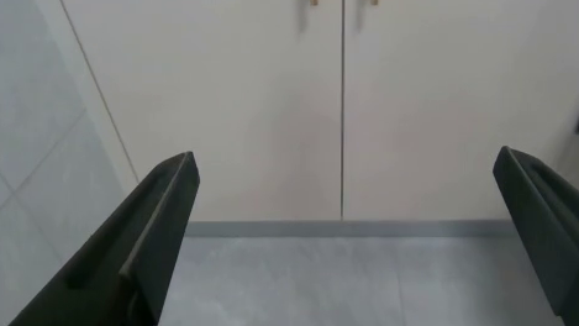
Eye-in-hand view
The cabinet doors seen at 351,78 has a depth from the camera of 25.4 in.
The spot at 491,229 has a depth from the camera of 36.0 in.
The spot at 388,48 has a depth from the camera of 23.9 in.
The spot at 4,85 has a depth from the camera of 21.7 in.
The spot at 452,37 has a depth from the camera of 23.2 in.
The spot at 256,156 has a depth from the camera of 29.9 in.
